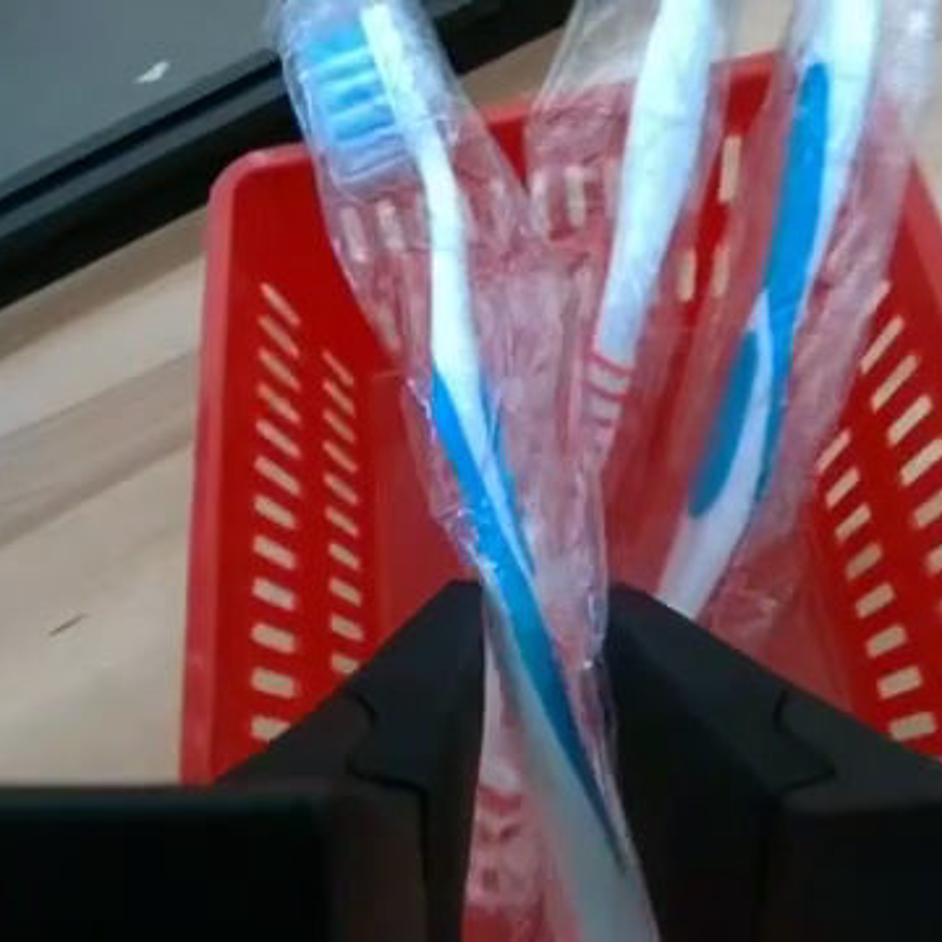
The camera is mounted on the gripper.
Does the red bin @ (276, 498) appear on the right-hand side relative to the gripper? no
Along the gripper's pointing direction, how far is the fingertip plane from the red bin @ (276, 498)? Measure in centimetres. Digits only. 3.4
